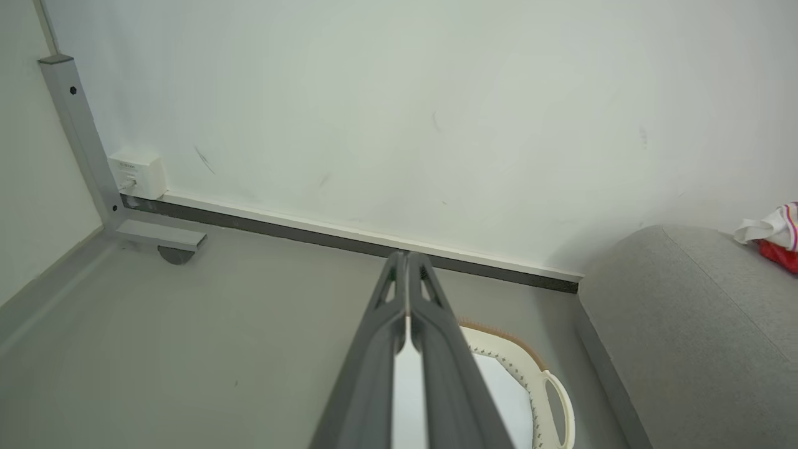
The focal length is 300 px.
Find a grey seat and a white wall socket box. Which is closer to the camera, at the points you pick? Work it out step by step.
Grey seat: pixel (698, 324), depth ≈ 43.4 cm
White wall socket box: pixel (135, 176), depth ≈ 63.9 cm
Comparison: 43.4 < 63.9
Closer to the camera: grey seat
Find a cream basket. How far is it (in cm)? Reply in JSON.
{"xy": [530, 386], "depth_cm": 48.3}
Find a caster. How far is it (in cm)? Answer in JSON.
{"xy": [176, 255], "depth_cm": 63.2}
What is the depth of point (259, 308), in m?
0.612
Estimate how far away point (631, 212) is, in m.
0.705
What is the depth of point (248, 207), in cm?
73.4
